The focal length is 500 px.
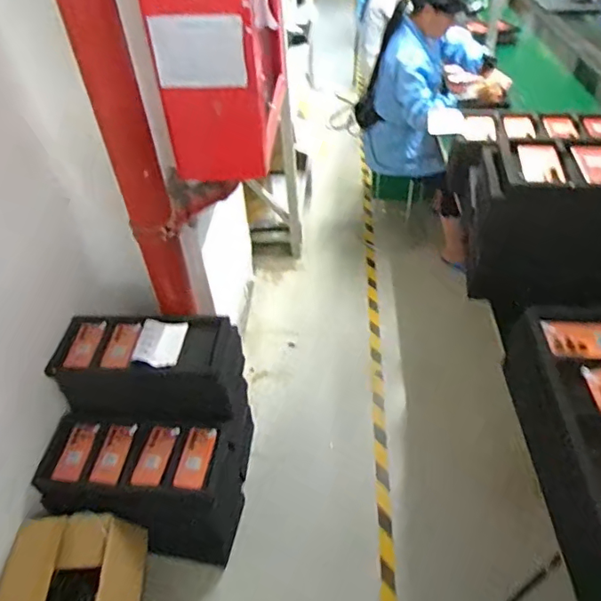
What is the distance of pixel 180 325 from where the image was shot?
1.493 metres

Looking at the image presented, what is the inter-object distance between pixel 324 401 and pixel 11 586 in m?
1.102

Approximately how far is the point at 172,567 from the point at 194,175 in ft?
3.593

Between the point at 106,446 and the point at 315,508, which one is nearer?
the point at 106,446

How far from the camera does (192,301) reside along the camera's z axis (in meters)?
1.517

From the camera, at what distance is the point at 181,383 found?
1.423m

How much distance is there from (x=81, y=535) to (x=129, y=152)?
1.001 meters

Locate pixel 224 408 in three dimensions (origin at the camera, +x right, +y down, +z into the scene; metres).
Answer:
(-0.218, 0.310, 1.432)

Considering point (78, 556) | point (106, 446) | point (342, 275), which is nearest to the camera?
point (78, 556)

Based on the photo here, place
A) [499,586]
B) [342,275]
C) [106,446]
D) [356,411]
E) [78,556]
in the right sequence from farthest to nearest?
[342,275], [356,411], [499,586], [106,446], [78,556]

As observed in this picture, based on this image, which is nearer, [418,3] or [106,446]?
[106,446]

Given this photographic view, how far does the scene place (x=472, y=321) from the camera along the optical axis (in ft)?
9.194

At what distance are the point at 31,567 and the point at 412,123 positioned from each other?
1.957m

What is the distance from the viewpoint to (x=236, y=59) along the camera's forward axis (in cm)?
116.6

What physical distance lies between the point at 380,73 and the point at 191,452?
1.685 metres

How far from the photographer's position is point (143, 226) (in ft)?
4.786

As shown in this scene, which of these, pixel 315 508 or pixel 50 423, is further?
pixel 315 508

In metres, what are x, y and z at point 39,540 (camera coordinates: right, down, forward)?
(-0.657, 0.604, 1.256)

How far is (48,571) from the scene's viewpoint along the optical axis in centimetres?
121.4

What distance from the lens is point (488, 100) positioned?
1.886m

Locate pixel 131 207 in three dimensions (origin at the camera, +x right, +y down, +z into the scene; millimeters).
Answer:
(-484, -266, 1426)

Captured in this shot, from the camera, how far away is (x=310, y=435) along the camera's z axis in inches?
73.37

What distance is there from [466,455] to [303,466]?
4.092ft
